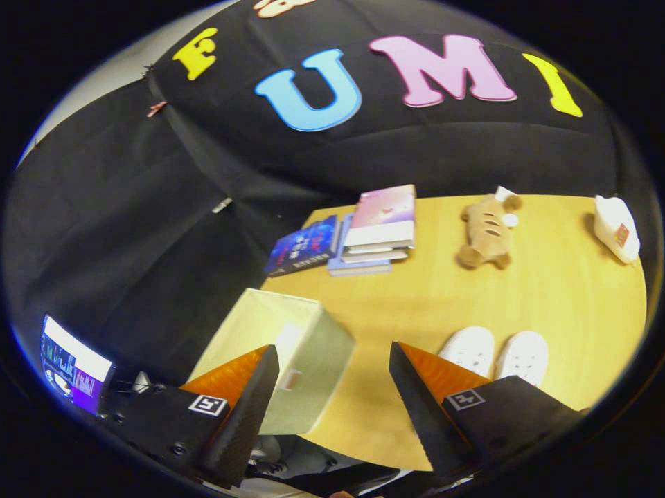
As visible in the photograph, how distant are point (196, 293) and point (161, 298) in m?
0.175

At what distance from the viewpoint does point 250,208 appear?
1.103m

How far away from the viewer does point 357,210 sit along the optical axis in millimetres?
635

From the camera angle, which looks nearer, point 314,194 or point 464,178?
point 464,178

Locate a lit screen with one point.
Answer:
[73,364]

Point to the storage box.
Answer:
(287, 353)

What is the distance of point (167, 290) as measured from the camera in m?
0.781

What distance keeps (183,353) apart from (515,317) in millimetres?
1178

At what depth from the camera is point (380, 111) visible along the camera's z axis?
549mm

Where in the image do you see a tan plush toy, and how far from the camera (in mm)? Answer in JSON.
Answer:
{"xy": [486, 232], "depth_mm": 400}

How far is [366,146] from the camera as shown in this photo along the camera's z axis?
2.204 feet

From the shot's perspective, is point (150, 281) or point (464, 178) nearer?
point (464, 178)

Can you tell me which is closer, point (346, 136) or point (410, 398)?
point (410, 398)

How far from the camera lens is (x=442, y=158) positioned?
0.594m

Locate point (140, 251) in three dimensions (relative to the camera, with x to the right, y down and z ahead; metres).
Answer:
(-0.813, 0.000, 0.706)

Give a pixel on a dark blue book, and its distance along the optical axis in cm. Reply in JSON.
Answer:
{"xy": [303, 247], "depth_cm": 67.5}

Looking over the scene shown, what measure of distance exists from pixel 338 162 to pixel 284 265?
45.6 centimetres

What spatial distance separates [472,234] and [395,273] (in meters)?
0.207

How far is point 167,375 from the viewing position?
0.652 metres

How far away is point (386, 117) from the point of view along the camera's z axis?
1.837ft

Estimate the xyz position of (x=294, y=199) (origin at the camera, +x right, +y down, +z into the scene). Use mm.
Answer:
(-174, -264, 1020)

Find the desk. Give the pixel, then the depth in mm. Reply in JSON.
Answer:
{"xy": [440, 303], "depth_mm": 399}
